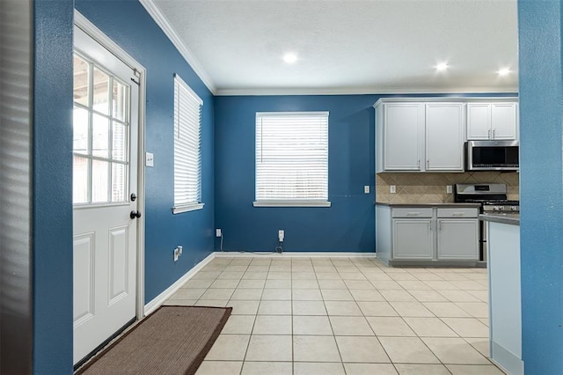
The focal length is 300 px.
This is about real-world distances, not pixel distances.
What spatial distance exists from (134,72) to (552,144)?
2.60 m

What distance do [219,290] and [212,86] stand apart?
9.97ft

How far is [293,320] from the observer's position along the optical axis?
243 cm

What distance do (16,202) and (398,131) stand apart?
4.44 meters

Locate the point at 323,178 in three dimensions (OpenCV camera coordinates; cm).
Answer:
(67, -15, 484)

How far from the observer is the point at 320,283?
11.3 ft

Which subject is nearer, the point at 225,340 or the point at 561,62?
the point at 561,62

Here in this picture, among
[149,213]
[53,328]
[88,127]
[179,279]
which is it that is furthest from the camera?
[179,279]

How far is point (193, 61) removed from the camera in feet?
12.1

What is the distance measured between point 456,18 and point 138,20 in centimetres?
286

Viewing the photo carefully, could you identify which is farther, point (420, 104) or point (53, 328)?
point (420, 104)

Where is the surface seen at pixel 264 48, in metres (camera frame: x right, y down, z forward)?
(-0.20, -1.59, 3.45)

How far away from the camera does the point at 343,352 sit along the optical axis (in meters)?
1.95

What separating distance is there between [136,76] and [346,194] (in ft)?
11.1

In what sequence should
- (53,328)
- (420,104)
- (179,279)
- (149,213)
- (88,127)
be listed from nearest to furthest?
(53,328), (88,127), (149,213), (179,279), (420,104)

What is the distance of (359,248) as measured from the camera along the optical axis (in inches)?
189

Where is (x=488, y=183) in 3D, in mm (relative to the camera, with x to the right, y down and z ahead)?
(3159, -60, 4594)

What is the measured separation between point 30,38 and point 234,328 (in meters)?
2.10

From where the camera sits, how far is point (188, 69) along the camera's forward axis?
3631 mm

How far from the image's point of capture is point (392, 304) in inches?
111

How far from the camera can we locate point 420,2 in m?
2.62

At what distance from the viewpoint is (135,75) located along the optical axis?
238 cm

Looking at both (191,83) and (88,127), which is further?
(191,83)
